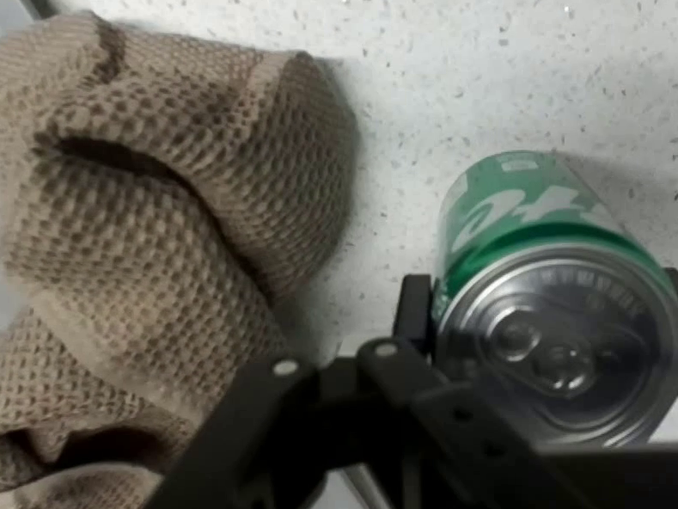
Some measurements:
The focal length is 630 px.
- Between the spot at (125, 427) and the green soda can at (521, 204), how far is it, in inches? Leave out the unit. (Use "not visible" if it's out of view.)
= 8
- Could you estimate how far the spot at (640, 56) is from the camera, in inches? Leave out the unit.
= 8
